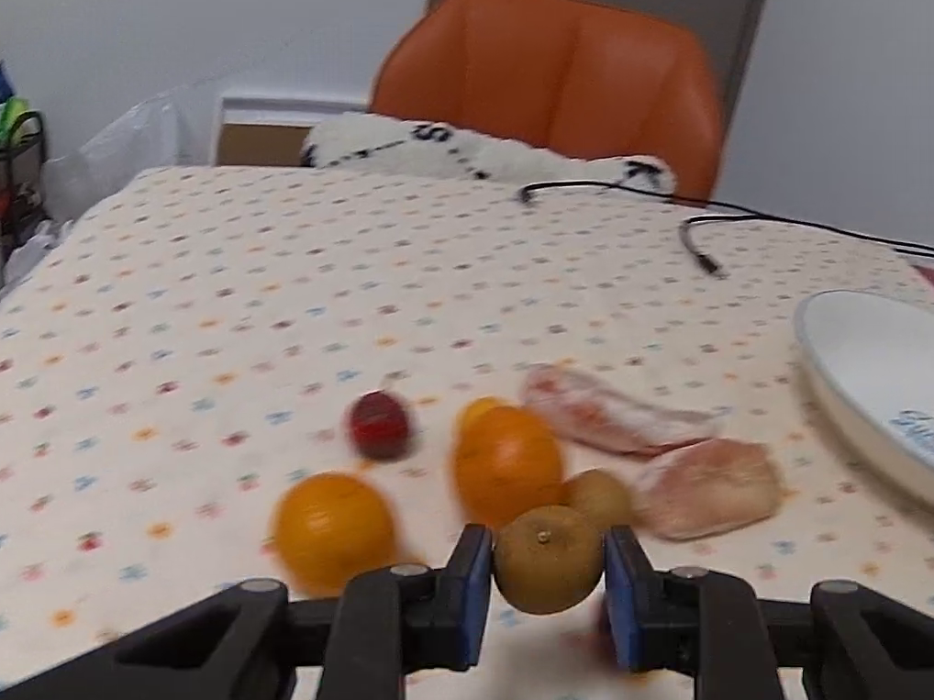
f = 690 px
Distance from the brownish-green round fruit at (596, 494) to the red fruit at (377, 418)? Round it.
About 8 centimeters, straight-line.
Across, is the red fruit at (377, 418) bigger than 1 centimeter? True or false?
True
